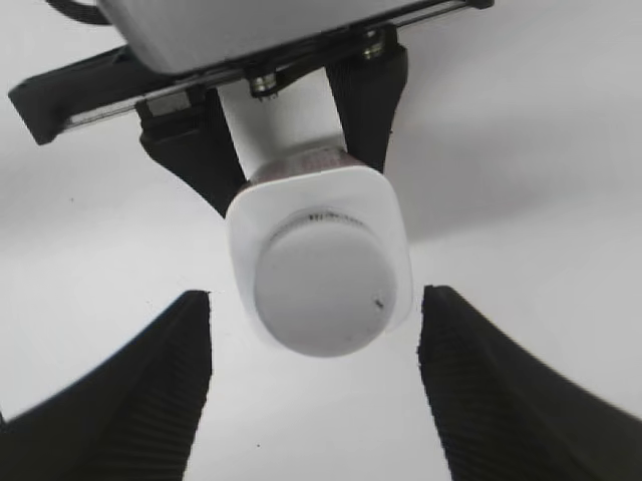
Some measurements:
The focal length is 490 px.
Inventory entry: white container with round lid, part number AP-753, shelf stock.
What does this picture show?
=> A white object with a round top sits between the black jaws of a gripper, over a plain white surface, with two blurry dark fingers in the foreground.
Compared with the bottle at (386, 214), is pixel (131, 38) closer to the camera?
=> yes
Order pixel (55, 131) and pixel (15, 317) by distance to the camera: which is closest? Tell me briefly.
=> Depth-wise, of pixel (55, 131) and pixel (15, 317), the nearer is pixel (55, 131).
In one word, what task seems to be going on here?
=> Grasping
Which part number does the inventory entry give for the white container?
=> The inventory entry gives the part number AP-753.
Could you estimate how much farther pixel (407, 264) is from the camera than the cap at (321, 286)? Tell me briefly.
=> Along the optical axis, pixel (407, 264) is offset behind the cap at (321, 286) by 1.1 inches.
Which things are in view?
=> A white object with a round top, a gripper with black jaws, two blurry dark fingers and a white surface are in view.
